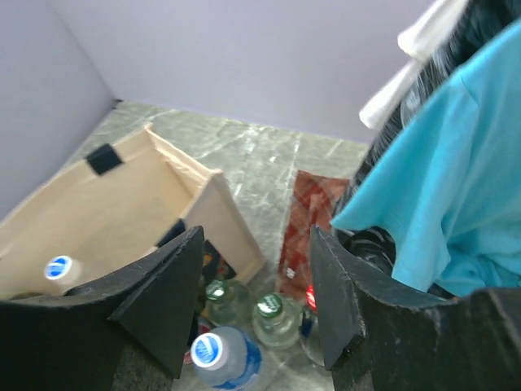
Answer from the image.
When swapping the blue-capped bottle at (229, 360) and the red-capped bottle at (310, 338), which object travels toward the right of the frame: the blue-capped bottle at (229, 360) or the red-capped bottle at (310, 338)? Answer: the blue-capped bottle
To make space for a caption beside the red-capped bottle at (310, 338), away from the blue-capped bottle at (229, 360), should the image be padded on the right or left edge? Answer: right
